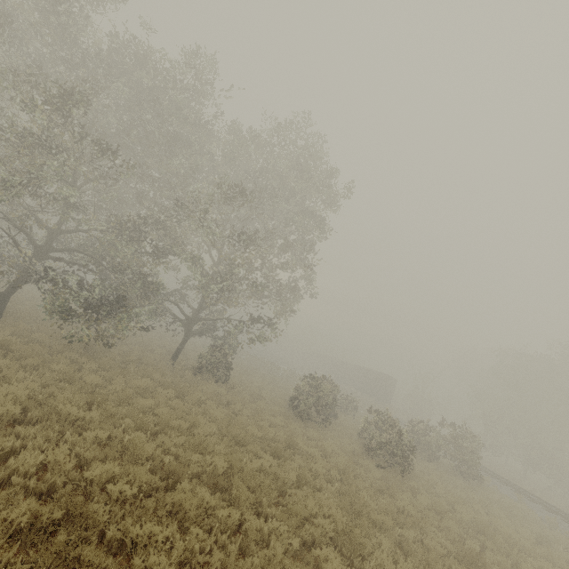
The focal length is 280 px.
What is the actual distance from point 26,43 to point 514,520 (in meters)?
31.5

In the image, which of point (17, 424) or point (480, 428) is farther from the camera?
point (480, 428)

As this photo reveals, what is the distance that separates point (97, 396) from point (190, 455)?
3482mm

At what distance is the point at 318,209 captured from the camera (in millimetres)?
19141

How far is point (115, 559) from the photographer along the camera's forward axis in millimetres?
4652

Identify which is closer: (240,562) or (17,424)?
(240,562)

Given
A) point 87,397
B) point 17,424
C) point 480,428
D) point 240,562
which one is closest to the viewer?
point 240,562

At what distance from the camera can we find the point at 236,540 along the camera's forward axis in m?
5.86

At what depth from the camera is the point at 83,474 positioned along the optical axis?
583 cm

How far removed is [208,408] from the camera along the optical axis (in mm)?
12547

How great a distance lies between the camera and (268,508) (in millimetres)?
7176

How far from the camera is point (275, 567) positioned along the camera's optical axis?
5.23 m

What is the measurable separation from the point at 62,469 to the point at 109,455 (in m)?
1.07

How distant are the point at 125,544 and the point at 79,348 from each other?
40.0 feet

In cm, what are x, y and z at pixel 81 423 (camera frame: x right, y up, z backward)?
(-560, -384, -784)

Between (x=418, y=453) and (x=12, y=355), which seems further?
(x=418, y=453)

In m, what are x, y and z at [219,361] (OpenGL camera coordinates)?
(-4.23, -4.98, -18.41)

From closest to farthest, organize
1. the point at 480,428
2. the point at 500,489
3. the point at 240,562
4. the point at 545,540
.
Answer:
1. the point at 240,562
2. the point at 545,540
3. the point at 500,489
4. the point at 480,428

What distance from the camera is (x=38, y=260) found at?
48.5ft

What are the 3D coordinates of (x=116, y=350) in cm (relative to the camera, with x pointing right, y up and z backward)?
(-955, -378, -1622)
